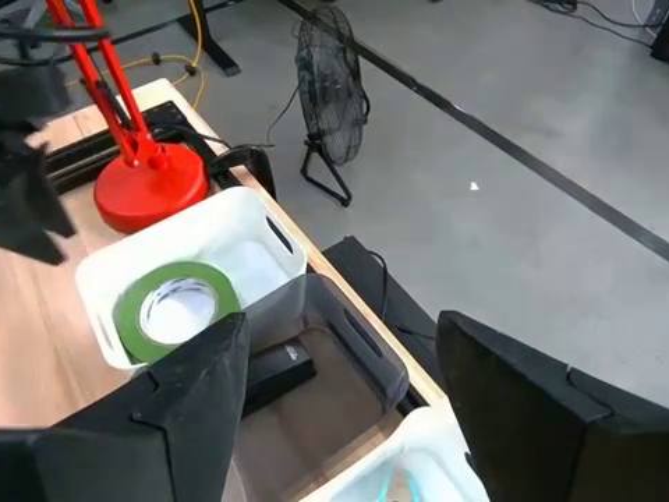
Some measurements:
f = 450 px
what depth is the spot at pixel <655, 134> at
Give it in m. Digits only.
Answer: 2.03
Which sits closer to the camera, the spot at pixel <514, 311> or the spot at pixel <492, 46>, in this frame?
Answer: spot at pixel <514, 311>
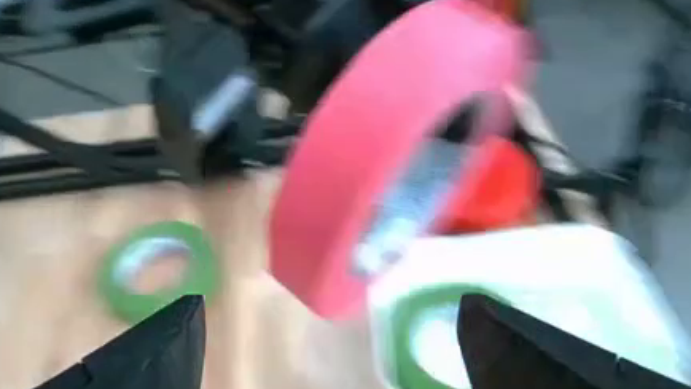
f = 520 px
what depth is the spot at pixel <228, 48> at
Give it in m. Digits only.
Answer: 0.17
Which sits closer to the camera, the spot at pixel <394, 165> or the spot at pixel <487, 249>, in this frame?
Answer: spot at pixel <394, 165>
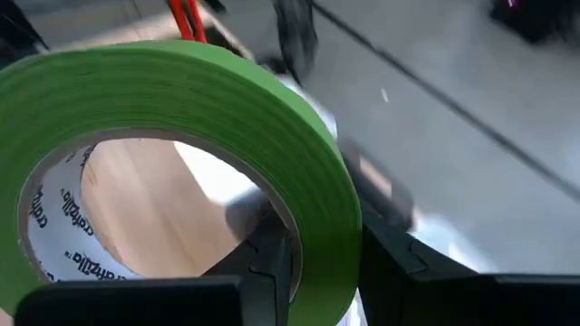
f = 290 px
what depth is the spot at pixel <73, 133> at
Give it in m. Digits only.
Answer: 0.07
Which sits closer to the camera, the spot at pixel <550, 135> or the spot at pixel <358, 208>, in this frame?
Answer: spot at pixel <358, 208>
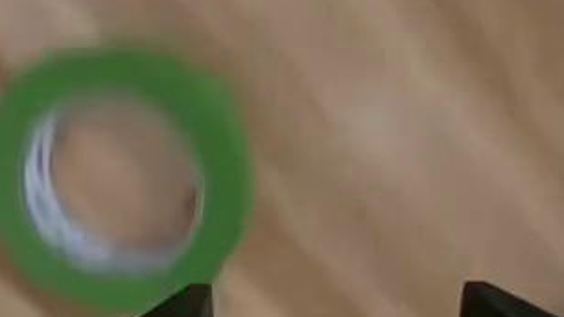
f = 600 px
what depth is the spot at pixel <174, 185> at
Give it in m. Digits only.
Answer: 0.28
